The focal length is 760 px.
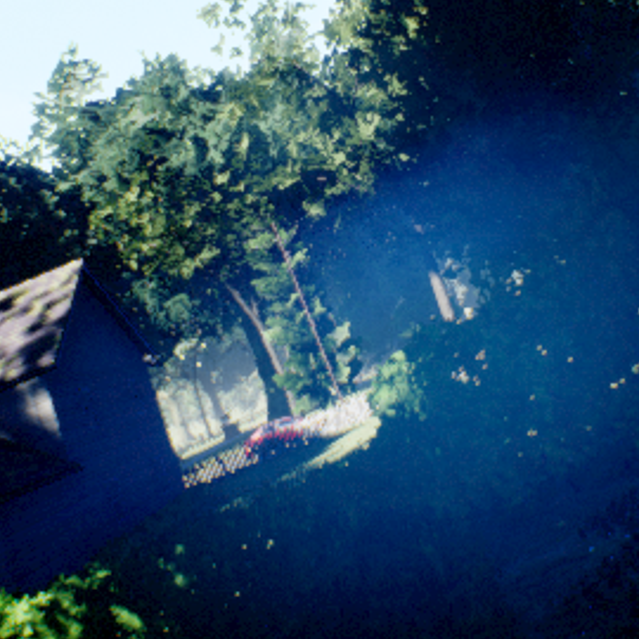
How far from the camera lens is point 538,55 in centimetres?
1002

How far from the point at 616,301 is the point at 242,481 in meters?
29.0

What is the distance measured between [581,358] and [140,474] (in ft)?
79.8

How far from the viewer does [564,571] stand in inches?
376

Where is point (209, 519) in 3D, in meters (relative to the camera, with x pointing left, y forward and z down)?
(1.71, 12.86, 3.00)

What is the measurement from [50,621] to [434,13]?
10.5 metres

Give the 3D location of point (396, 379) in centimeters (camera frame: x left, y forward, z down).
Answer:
(-191, 1910, 133)

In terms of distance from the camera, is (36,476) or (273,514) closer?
(273,514)

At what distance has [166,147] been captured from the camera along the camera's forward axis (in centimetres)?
6765

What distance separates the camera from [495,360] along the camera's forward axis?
11.7m

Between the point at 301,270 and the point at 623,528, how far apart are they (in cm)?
5338

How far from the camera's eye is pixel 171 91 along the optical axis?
66680mm

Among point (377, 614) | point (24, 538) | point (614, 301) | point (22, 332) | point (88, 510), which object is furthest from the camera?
point (22, 332)

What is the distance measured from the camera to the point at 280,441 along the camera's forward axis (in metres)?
41.8

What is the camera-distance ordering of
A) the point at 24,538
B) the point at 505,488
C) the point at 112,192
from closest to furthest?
the point at 505,488 → the point at 24,538 → the point at 112,192

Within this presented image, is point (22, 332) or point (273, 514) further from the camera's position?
point (22, 332)

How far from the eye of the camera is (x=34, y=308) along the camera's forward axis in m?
31.0

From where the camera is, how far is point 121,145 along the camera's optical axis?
2690 inches

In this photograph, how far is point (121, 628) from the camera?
1204 cm

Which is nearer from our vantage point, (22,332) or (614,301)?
(614,301)

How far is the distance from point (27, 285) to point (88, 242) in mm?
38306

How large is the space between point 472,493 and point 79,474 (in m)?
19.0

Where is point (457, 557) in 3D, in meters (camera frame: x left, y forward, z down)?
(-1.07, 6.20, 1.74)
